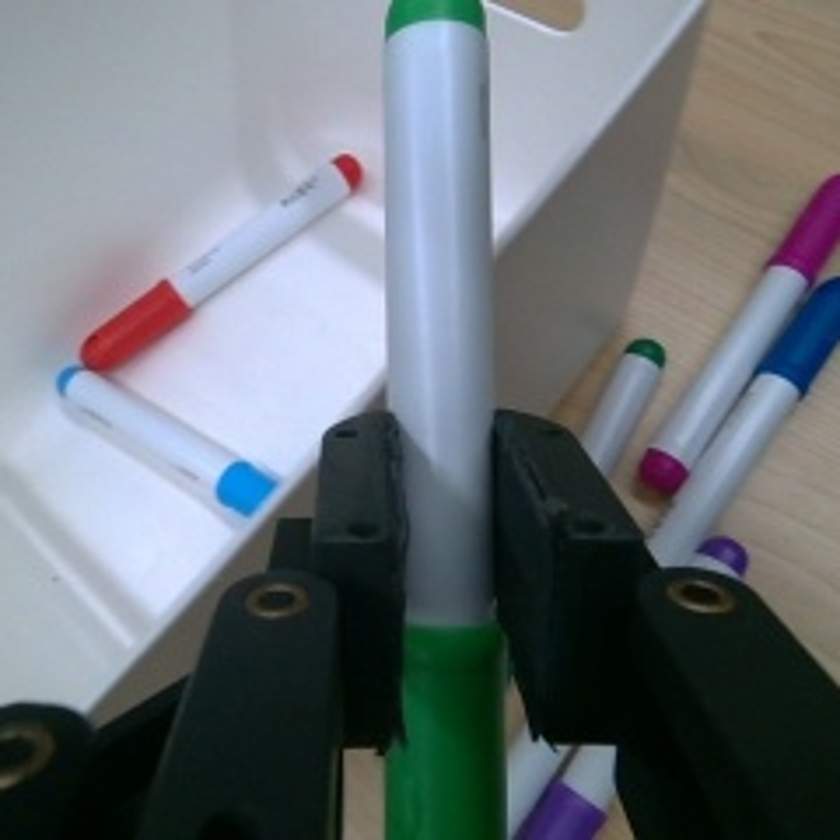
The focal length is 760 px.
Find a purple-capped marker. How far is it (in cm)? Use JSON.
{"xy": [806, 246], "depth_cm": 25.9}
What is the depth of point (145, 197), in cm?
29.0
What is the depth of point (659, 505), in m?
0.251
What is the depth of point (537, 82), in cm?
23.6
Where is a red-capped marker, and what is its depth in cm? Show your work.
Position in the image: (159, 309)
Opposite edges: (84, 365), (356, 162)
Span in the image = sqrt((356 - 84)^2 + (365 - 162)^2) = 339 px
True span ≈ 13.3 cm
Distance from the camera = focal length * true span / span in the image = 760 * 13.3 / 339 = 29.8 cm
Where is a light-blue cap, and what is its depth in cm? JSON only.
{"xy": [246, 484], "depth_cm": 26.5}
